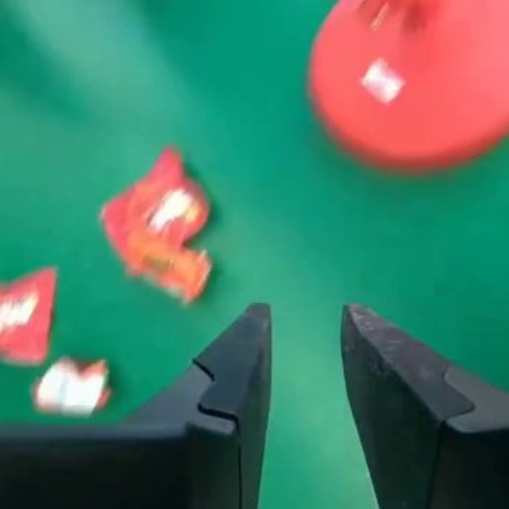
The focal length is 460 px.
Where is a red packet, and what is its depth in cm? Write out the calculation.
Location: (13, 320)
Edge pixels: (7, 361), (17, 279)
Apparent size = sqrt((17 - 7)^2 + (361 - 279)^2) = 83 px
Physical size: about 6.8 cm
Distance = focal length * physical size / apparent size = 460 * 6.8 / 83 = 37.7 cm
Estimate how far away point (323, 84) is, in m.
0.306
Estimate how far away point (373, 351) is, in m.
0.080
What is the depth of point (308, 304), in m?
0.302
